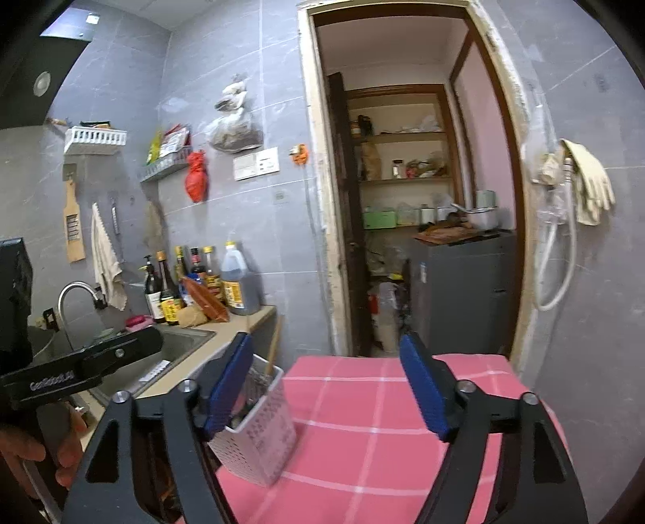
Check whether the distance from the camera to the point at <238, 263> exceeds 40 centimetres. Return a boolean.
true
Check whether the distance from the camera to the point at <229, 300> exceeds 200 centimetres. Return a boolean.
false
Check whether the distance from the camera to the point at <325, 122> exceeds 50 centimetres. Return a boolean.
true
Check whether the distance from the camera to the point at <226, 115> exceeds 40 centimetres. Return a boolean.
true
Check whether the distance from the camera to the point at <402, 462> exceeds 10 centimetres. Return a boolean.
true
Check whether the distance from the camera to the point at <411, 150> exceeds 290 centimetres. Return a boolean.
false
